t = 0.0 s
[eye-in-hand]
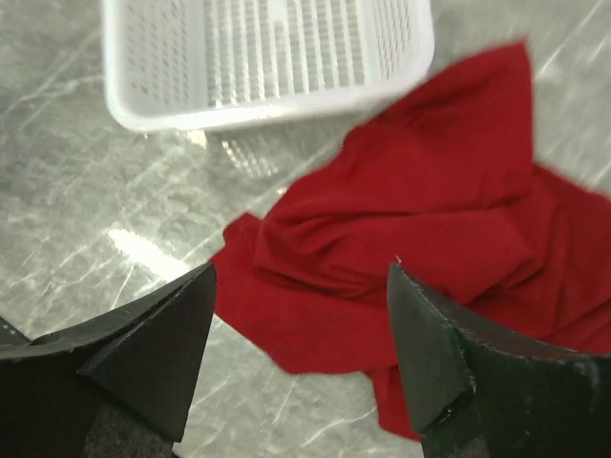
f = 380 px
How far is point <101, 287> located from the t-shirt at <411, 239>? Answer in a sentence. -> The straight-line distance between point <101, 287> and the t-shirt at <411, 239> is 328mm.
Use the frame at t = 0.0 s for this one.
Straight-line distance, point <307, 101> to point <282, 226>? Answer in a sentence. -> Measured in 3D, the distance from point <307, 101> to point <282, 226> is 96mm.
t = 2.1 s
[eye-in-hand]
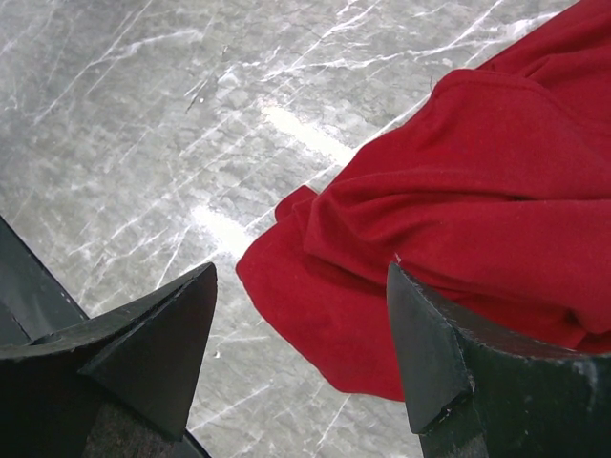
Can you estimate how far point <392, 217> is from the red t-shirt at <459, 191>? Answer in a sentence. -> Between the red t-shirt at <459, 191> and point <392, 217>, the distance is 38mm.
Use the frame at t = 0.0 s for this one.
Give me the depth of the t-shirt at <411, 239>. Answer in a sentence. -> The scene depth at the t-shirt at <411, 239> is 280mm.
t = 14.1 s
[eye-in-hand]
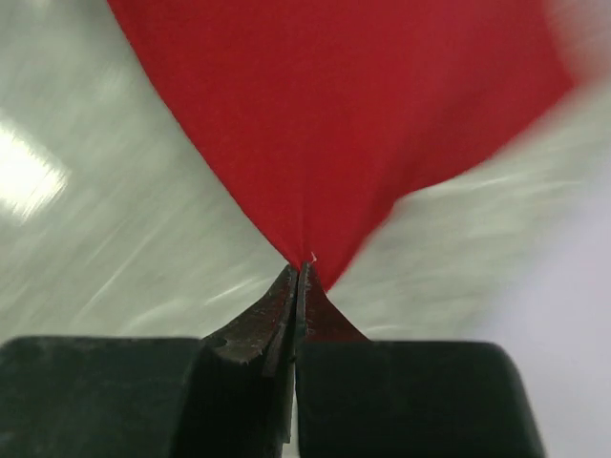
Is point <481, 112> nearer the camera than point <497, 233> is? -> yes
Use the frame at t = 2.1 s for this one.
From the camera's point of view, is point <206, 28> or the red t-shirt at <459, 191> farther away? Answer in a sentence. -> Checking the red t-shirt at <459, 191> against point <206, 28>, the farther from the camera turns out to be point <206, 28>.
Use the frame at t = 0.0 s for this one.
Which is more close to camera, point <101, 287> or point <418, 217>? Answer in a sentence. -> Looking at point <101, 287> and point <418, 217>, what sits nearer the lens is point <418, 217>.
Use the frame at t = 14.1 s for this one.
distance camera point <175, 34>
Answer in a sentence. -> The scene depth at point <175, 34> is 290mm.
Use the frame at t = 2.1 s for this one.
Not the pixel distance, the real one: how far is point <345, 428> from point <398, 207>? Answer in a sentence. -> The direct distance between point <345, 428> and point <398, 207> works out to 185mm.
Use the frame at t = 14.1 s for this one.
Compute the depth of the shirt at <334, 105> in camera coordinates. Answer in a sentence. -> The scene depth at the shirt at <334, 105> is 315mm.
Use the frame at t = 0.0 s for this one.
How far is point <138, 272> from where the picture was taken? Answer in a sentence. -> In camera coordinates, point <138, 272> has a depth of 396mm.
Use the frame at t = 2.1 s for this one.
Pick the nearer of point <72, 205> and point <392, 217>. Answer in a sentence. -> Between point <72, 205> and point <392, 217>, the lens is nearest to point <392, 217>.
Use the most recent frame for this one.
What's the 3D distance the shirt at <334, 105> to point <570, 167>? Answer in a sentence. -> The straight-line distance between the shirt at <334, 105> and point <570, 167> is 309mm.
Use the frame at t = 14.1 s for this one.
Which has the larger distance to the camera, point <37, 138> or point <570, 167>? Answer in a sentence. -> Between point <37, 138> and point <570, 167>, the more distant from the lens is point <570, 167>.
